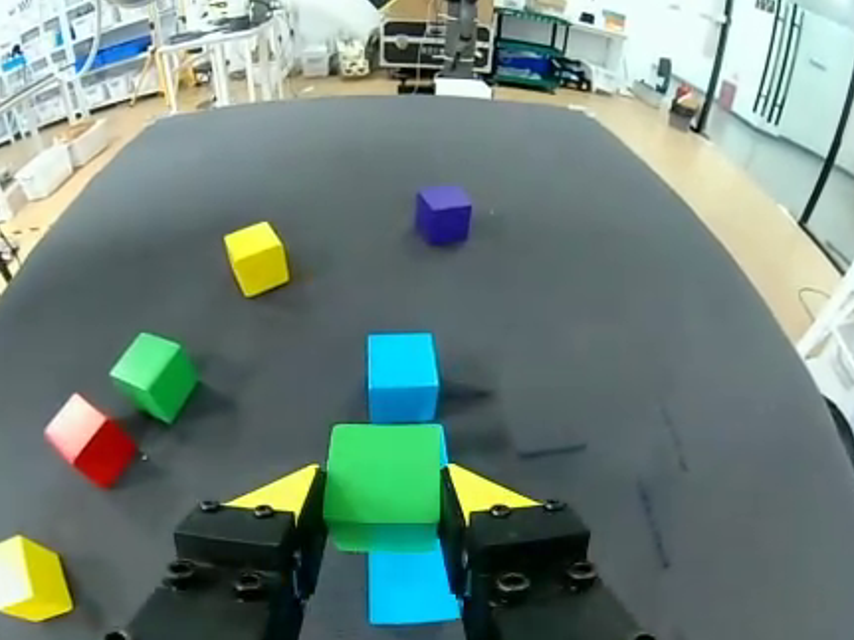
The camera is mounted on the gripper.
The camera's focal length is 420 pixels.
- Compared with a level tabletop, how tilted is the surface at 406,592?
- around 2°
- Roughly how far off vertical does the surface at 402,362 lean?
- around 88°
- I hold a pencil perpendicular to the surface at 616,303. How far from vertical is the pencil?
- around 0°
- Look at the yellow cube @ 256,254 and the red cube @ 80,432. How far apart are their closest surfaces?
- around 11.4 cm
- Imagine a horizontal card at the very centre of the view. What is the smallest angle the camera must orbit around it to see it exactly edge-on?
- around 46°
